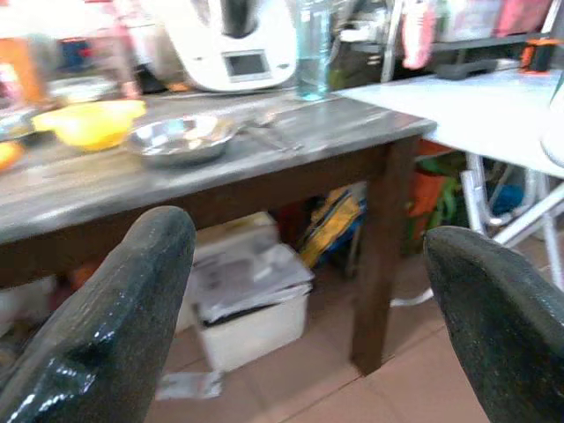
What depth would a depth sensor at the camera report for the surface at (446, 14) (cm)?
100.5
What depth would a depth sensor at the camera report for the surface at (535, 19) (cm)?
120.9
What depth would a depth sensor at the camera report for the surface at (404, 70) (cm)?
101.8
What depth would a depth sensor at the camera report for the surface at (489, 337) (cm)?
7.2
What depth would a depth sensor at the camera report for the surface at (532, 318) (cm)?
6.1
What depth would a depth sensor at the camera report for the surface at (152, 77) (cm)?
91.9
Check whether the distance from the camera to the surface at (174, 252) exceeds 5 cm.
yes
